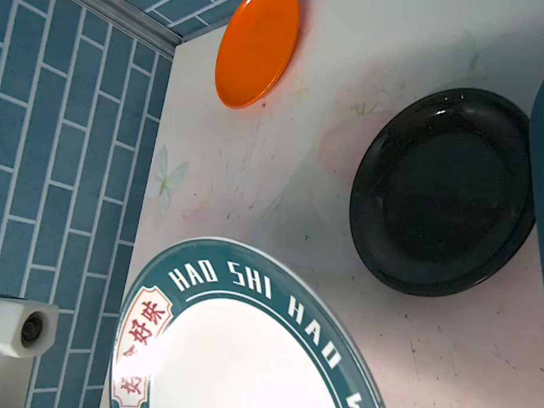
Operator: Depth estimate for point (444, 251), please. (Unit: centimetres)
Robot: ~28.7 cm
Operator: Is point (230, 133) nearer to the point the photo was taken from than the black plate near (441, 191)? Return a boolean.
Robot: False
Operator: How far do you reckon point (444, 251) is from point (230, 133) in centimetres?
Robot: ~34.3 cm
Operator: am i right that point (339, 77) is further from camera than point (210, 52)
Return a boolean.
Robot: False
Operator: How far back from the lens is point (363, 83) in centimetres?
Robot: ~40.5 cm
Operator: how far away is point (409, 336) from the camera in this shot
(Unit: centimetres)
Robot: ~29.8 cm
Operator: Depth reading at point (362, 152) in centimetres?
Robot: ~38.4 cm
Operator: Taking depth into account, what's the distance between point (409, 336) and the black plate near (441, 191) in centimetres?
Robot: ~10.9 cm
